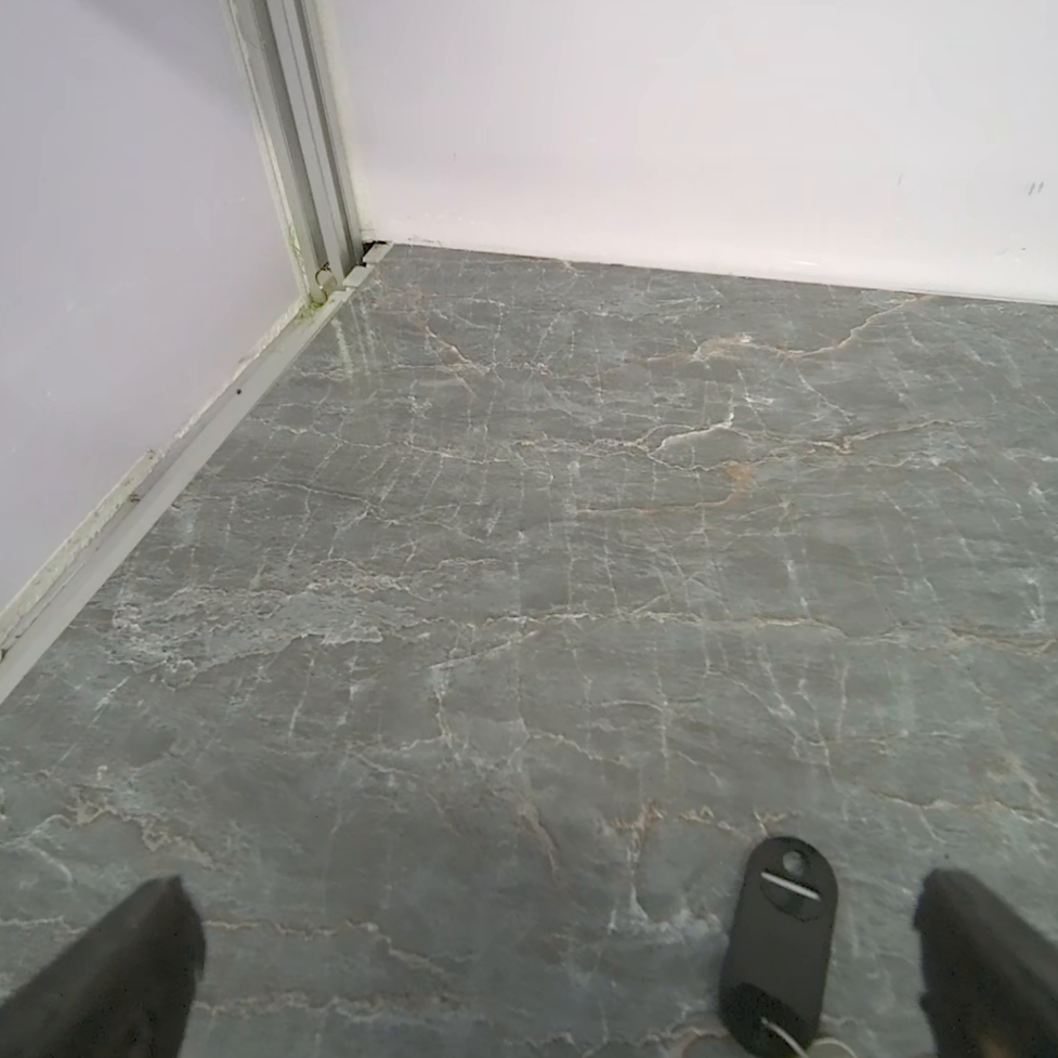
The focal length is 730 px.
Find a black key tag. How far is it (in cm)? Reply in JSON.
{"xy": [775, 969], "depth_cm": 17.2}
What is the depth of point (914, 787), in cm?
20.2
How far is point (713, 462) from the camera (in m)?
0.299
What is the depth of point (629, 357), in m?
0.352
